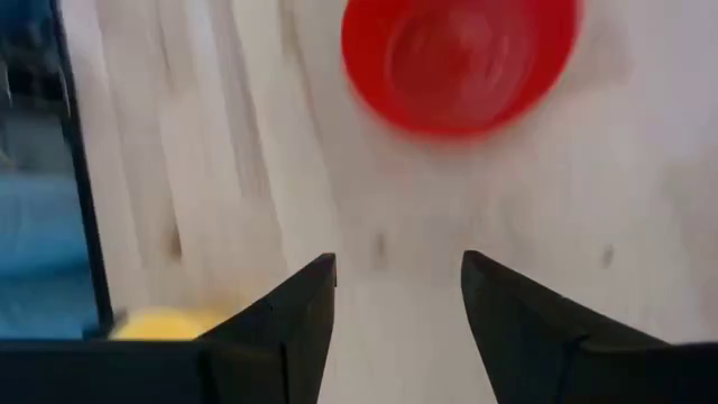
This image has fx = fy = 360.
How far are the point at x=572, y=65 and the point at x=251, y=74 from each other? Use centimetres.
21.6 cm
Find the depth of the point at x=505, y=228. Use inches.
8.6 in
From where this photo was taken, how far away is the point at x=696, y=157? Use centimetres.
18.7 cm
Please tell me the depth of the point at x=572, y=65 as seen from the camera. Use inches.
8.1 in
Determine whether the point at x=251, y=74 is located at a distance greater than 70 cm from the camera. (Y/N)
N
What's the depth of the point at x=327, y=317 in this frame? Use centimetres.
9.0 cm
